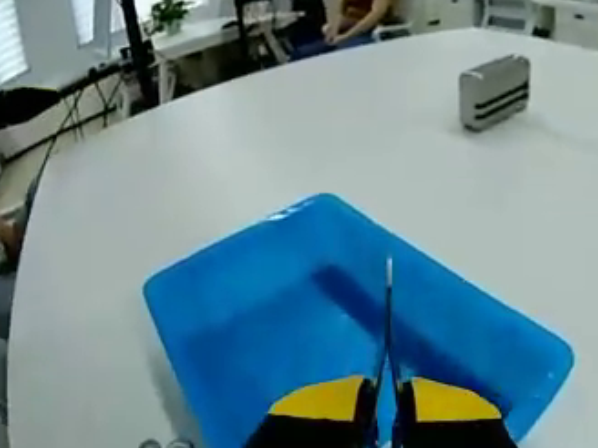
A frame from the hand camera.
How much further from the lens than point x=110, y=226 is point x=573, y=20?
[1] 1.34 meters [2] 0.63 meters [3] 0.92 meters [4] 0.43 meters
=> 1
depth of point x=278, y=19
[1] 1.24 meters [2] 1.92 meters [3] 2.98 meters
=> 2
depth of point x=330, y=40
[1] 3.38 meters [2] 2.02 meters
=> 2
